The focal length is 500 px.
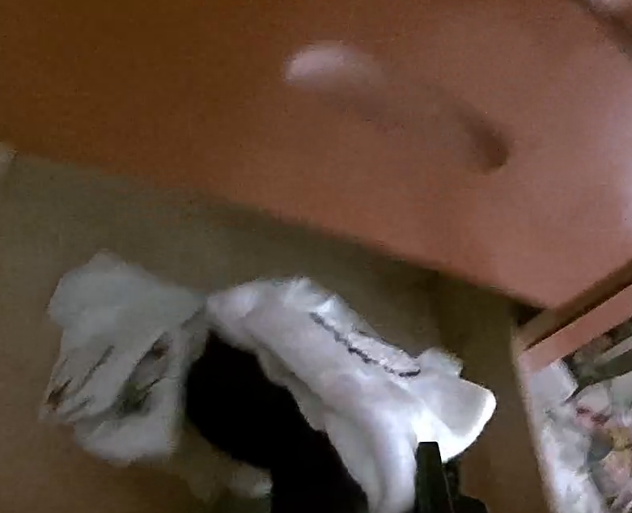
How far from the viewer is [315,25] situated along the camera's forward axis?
150mm

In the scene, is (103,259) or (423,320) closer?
(103,259)

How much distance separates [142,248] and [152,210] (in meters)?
0.03

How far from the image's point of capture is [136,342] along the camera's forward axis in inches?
9.72

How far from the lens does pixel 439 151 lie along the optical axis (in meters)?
0.20

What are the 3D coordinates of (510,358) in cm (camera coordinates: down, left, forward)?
(7.0, -13.6, 32.5)

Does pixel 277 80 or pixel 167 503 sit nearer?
pixel 277 80

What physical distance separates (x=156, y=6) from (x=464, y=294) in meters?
0.32

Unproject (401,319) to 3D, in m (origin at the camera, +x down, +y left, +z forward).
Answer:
(0.048, -0.066, 0.375)

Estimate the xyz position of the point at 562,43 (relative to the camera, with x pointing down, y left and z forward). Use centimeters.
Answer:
(-8.0, -8.4, 15.2)

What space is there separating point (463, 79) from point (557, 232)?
4.54 inches

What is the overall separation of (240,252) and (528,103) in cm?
21.1

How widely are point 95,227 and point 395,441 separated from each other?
0.24 metres

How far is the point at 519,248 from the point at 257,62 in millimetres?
169

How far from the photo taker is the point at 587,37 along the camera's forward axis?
148mm

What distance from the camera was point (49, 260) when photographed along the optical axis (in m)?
0.26

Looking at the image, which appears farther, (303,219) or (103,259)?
(103,259)

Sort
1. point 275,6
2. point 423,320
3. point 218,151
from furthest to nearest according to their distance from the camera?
point 423,320 → point 218,151 → point 275,6

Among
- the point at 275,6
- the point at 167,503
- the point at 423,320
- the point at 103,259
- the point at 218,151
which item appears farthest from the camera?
the point at 423,320

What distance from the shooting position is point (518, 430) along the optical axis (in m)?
0.30

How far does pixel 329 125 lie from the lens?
0.605 ft

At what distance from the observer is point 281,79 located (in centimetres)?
16.6

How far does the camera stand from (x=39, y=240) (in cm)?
26.0
